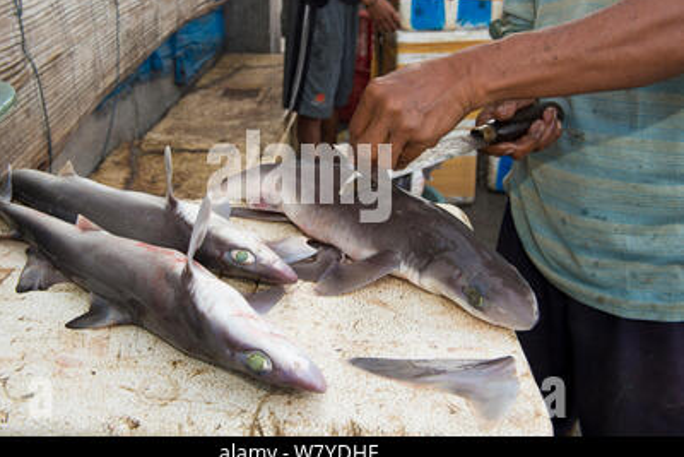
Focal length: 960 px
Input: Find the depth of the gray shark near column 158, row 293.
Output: ~128.7 cm
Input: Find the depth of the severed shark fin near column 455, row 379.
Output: ~119.7 cm
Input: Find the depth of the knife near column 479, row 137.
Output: ~147.6 cm
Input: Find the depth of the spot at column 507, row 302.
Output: ~128.3 cm
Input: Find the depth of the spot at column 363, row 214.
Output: ~145.9 cm
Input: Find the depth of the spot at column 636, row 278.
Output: ~144.0 cm
